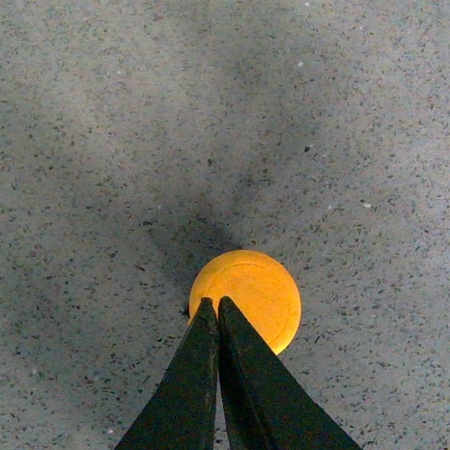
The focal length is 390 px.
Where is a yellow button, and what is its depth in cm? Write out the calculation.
Pixel: (259, 285)
Edge pixels: (198, 275), (300, 315)
Span in the image = sqrt((300 - 198)^2 + (315 - 275)^2) = 110 px
Actual span: about 3.4 cm
Depth = focal length * actual span / span in the image = 390 * 3.4 / 110 = 12.1 cm
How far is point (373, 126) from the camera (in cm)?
21.1
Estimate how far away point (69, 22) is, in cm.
22.4
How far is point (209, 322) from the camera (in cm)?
8.6
